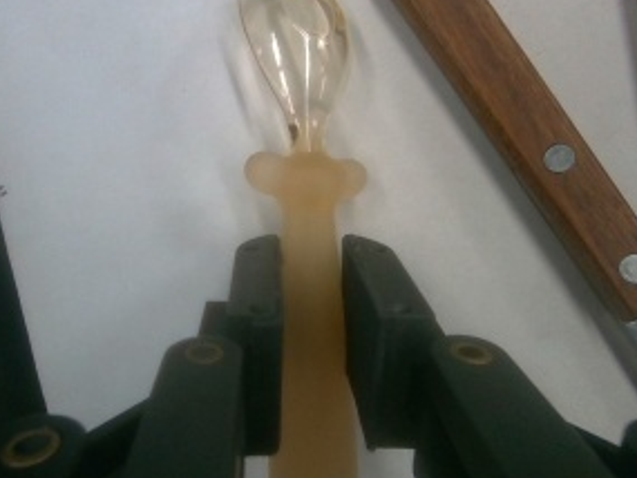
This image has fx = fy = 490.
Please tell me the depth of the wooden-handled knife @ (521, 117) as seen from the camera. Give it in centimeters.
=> 11.1 centimeters
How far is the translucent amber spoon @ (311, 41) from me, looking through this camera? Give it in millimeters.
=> 103 millimeters
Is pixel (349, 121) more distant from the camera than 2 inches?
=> yes
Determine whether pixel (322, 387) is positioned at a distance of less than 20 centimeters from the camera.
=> yes
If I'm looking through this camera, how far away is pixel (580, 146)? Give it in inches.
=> 4.3 inches
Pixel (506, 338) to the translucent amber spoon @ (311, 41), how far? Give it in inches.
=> 3.1 inches
